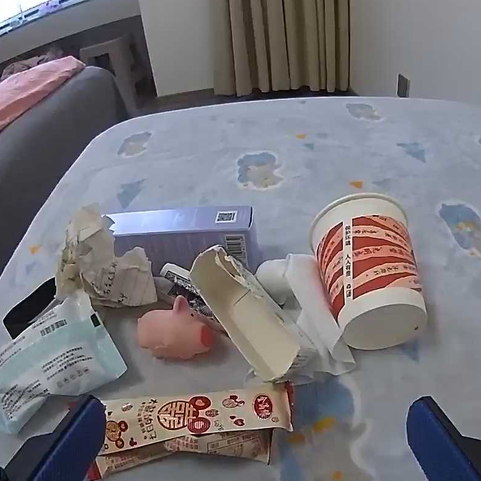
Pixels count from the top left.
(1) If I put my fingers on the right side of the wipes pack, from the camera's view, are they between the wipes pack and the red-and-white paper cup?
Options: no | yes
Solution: yes
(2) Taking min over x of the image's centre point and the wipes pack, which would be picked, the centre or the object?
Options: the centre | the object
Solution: the object
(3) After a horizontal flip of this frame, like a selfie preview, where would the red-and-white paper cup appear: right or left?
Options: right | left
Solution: left
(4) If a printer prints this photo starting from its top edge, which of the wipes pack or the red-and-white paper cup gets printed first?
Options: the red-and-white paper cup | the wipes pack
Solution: the red-and-white paper cup
